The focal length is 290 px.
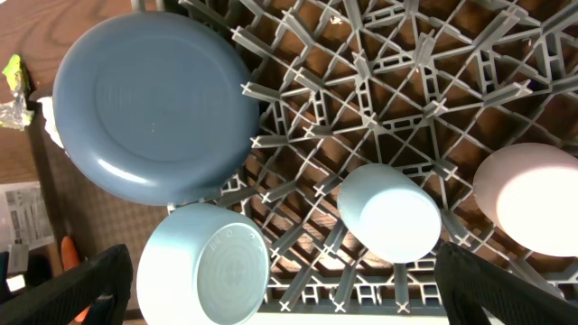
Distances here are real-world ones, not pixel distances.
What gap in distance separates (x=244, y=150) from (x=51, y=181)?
0.42 meters

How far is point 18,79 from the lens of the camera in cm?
49.9

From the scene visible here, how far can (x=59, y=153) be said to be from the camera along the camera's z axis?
1.626 ft

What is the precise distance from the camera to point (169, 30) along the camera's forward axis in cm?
27.4

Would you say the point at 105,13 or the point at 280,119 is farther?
the point at 105,13

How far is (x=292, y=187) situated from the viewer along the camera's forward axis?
0.34 m

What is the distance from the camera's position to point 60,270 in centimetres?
51.9

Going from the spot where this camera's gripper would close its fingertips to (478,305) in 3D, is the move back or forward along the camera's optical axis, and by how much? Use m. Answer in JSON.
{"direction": "back", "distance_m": 0.020}

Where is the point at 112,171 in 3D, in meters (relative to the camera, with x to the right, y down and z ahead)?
(-0.156, 0.010, 0.261)

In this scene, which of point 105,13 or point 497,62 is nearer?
point 497,62

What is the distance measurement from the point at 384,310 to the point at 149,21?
37.9 cm

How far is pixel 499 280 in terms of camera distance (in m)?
0.07

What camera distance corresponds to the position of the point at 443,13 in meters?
0.29

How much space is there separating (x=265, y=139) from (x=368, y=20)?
0.17 m

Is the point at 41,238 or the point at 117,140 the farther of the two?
the point at 41,238

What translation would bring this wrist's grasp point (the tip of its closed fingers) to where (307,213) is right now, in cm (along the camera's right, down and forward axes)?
(2.6, 2.9, 26.4)

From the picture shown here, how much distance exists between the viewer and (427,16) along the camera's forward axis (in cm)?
29.7

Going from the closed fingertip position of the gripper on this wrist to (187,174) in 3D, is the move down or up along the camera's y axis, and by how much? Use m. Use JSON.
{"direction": "up", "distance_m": 0.022}

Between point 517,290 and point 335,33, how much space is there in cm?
31.9

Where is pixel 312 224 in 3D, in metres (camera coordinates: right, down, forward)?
(0.032, 0.077, 0.357)

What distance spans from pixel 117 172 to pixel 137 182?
0.061 feet

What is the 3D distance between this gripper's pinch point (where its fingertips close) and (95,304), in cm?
5.3

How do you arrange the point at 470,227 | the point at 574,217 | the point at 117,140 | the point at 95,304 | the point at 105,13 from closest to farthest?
the point at 95,304, the point at 574,217, the point at 117,140, the point at 470,227, the point at 105,13

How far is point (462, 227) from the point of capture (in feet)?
0.86

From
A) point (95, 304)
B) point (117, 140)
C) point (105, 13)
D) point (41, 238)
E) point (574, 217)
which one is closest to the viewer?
point (95, 304)

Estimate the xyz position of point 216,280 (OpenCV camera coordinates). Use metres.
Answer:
(-0.055, 0.094, 0.231)

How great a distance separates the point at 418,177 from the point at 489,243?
9.5cm
